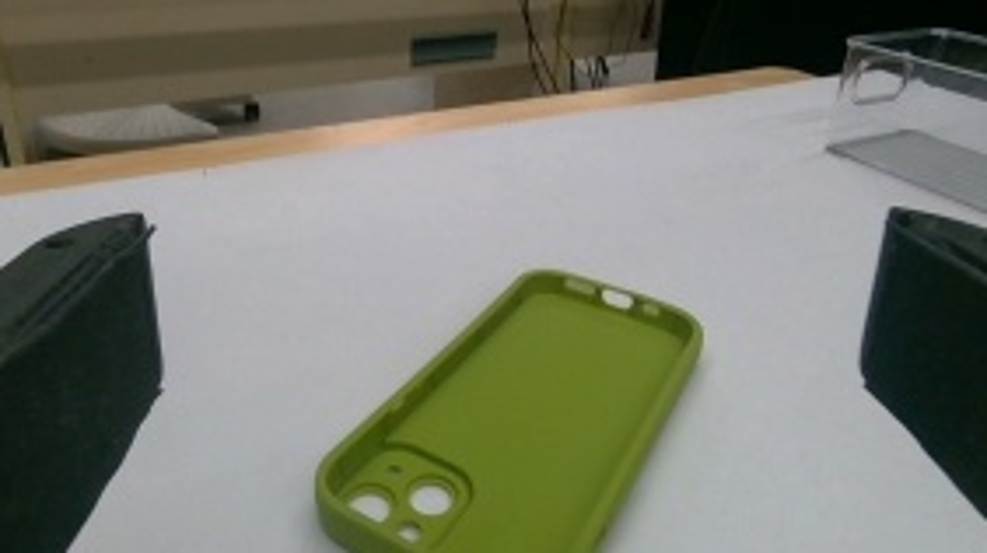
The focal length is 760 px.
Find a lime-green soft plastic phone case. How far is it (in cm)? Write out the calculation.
Location: (470, 488)
Endpoints: (414, 378), (625, 490)
Size in pixels = √((625 − 414)² + (490 − 378)²) = 239 px
Actual size ≈ 7.7 cm
Depth = focal length × actual size / size in pixels = 760 × 7.7 / 239 = 24.5 cm
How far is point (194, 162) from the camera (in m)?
0.498
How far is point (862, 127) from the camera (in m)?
0.472
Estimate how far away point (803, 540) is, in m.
0.213
